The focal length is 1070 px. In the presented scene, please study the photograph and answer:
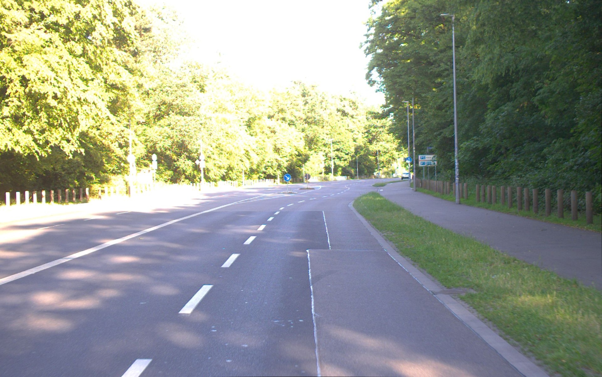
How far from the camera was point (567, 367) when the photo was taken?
871cm

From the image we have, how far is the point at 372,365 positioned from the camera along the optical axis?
8.83 metres

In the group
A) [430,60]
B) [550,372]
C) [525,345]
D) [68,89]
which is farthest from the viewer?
[430,60]

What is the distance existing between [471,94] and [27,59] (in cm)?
2256

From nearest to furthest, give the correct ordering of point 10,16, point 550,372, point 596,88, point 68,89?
point 550,372 < point 596,88 < point 10,16 < point 68,89

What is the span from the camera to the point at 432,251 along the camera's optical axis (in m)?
20.9

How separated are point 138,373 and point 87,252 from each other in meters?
13.3

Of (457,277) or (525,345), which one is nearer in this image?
(525,345)

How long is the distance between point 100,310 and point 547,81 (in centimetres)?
3369

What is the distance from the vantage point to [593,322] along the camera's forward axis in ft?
35.1

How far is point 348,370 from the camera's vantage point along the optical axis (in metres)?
8.62

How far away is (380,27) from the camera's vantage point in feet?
228

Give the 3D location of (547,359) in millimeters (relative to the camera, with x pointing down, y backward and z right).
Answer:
(1465, -9087, 2099)

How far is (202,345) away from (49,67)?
39.8 meters

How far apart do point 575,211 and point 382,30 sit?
115ft

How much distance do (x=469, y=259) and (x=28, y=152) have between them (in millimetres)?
42073

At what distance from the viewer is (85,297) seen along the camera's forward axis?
13.7 meters

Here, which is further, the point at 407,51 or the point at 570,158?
the point at 407,51

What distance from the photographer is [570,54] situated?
35.0 m

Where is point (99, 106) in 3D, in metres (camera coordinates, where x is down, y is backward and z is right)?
(-3.64, -50.70, -9.43)

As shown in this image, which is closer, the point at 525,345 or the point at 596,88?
the point at 525,345

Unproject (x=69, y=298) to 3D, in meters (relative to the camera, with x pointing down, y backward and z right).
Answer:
(1.41, -13.38, -2.86)

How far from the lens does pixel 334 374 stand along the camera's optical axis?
832 cm
